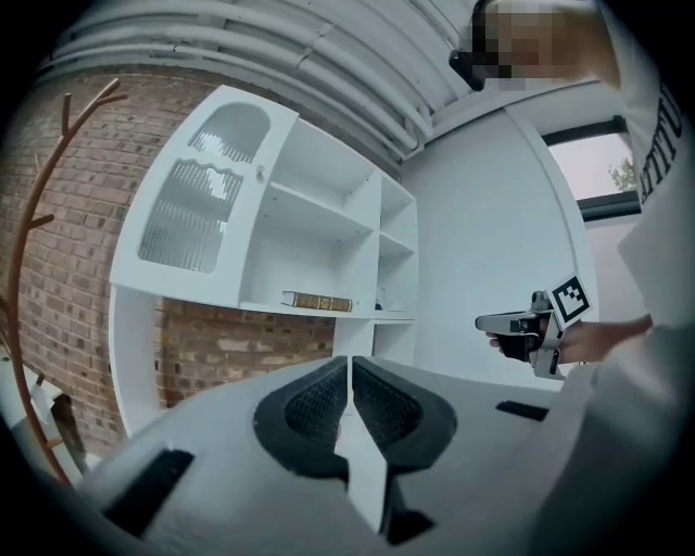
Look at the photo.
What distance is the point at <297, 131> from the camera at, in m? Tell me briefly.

It's about 0.476 meters away.

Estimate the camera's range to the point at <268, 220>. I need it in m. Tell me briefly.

Approximately 0.568 meters.

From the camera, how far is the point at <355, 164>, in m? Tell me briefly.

The depth is 0.634 meters.

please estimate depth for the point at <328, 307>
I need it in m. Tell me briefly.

It's about 0.542 meters away.

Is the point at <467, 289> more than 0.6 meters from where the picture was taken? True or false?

true

